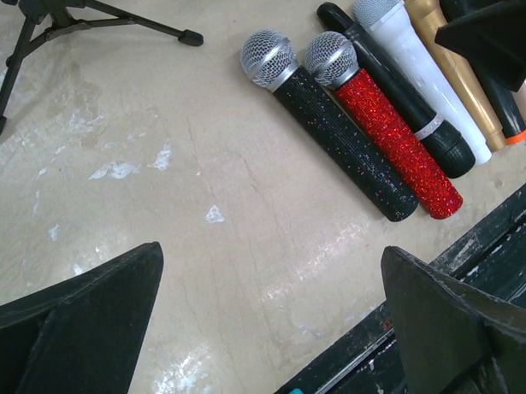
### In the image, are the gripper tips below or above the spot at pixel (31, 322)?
Above

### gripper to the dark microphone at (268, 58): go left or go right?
Left

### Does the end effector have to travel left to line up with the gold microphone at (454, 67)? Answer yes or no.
No

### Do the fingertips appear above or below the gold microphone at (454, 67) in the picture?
Below

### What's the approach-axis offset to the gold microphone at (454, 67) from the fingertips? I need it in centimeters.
29.9 centimeters

